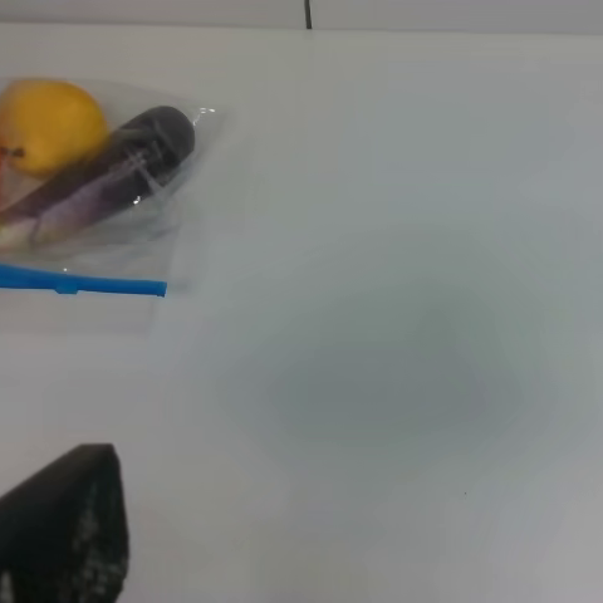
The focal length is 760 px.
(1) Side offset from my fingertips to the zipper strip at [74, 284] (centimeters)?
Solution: left by 17.0 centimeters
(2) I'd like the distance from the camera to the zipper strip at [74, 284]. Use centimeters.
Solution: about 43.0 centimeters
